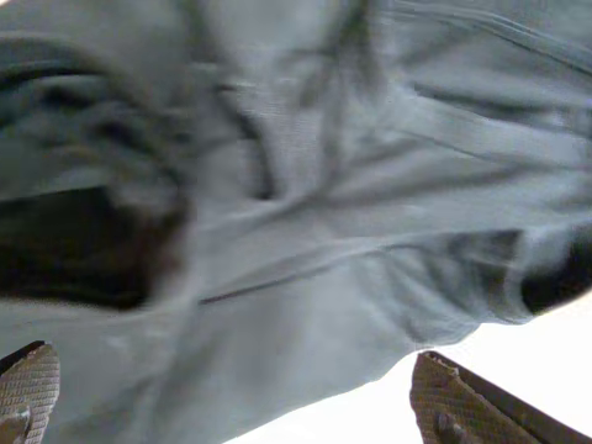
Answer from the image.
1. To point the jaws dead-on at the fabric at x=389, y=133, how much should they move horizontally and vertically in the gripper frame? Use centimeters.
Move the gripper 6.1 cm right and 3.4 cm up.
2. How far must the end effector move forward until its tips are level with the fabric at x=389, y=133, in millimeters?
Roughly 89 mm ahead of the tips.
